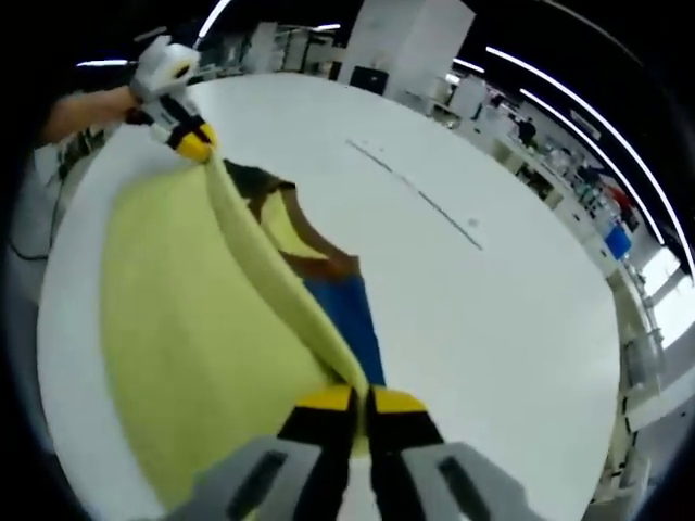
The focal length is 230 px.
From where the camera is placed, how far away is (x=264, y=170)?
0.233m

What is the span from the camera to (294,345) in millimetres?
125

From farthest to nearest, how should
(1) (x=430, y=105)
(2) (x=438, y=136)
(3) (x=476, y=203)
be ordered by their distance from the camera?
1. (1) (x=430, y=105)
2. (2) (x=438, y=136)
3. (3) (x=476, y=203)

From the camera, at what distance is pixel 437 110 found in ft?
7.059

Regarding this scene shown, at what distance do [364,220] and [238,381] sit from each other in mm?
183

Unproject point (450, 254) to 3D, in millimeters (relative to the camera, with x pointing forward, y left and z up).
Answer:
(232, -99, 28)

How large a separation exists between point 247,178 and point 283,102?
18.54 inches

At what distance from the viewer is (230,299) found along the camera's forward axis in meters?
0.131

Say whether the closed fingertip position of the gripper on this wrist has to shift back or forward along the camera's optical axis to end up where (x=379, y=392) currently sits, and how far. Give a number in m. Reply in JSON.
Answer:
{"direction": "back", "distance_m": 0.025}

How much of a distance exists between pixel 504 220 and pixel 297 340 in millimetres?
384

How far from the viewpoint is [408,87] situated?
180.8 centimetres

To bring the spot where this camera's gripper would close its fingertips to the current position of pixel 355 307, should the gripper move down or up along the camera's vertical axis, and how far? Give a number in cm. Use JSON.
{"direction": "up", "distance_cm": 3.6}

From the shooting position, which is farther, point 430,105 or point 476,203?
point 430,105

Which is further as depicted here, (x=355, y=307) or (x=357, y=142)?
(x=357, y=142)

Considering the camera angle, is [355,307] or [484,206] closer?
[355,307]

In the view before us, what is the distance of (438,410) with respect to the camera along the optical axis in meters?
0.133

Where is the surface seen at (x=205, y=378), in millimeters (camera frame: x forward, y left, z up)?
(100, 86, -56)

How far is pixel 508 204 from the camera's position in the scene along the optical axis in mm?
395

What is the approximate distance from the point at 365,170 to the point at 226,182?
188 millimetres

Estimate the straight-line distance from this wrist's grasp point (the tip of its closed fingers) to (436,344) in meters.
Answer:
0.061

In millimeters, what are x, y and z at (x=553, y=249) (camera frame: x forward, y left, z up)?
(355, -421, 67)

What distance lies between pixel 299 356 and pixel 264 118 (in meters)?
0.486

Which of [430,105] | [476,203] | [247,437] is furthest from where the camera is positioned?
[430,105]

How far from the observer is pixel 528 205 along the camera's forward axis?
453 millimetres

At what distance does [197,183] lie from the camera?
0.194 meters

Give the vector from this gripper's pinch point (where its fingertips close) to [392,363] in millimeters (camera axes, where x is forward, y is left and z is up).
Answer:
(20, -12, -1)

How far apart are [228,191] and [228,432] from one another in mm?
193
